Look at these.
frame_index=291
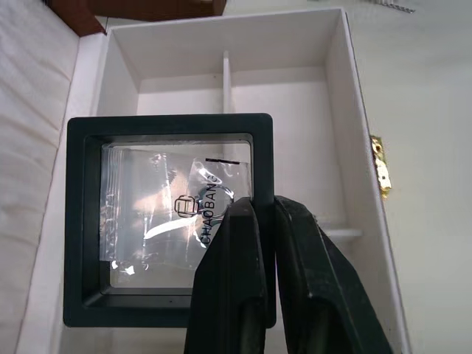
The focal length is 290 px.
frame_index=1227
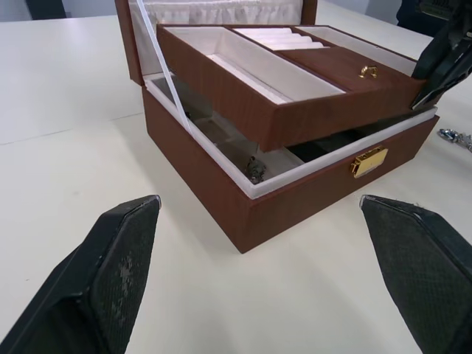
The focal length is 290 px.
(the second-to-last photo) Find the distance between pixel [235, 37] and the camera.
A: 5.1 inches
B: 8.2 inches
B

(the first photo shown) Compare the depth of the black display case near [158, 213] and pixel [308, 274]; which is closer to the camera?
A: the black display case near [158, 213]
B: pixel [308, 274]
B

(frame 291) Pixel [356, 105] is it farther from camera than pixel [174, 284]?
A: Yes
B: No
A

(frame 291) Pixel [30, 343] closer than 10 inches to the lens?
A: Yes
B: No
A

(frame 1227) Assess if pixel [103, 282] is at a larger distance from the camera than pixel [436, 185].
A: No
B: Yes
A

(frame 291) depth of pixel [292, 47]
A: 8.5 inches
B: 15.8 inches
A

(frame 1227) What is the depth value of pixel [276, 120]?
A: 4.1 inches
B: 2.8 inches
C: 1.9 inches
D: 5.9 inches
D

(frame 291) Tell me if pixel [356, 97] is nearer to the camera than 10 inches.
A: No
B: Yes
B

